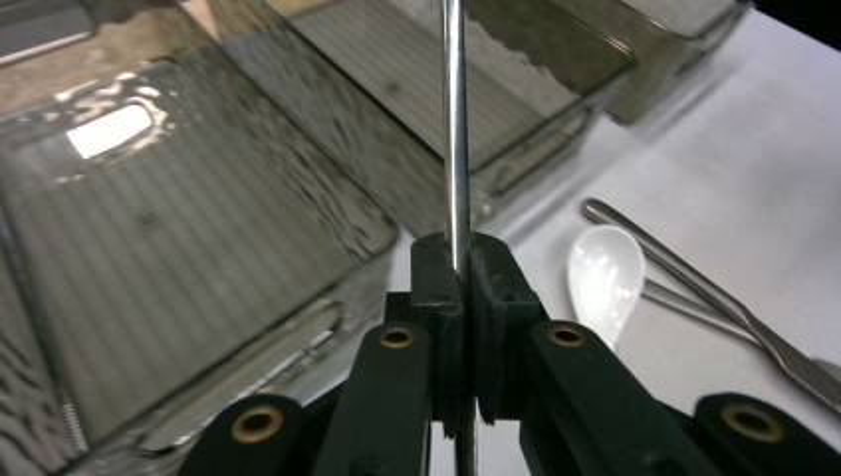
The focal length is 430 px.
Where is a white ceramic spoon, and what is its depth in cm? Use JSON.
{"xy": [605, 262], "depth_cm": 26.3}
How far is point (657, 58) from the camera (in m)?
0.287
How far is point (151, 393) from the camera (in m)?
0.196
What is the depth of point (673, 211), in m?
0.293
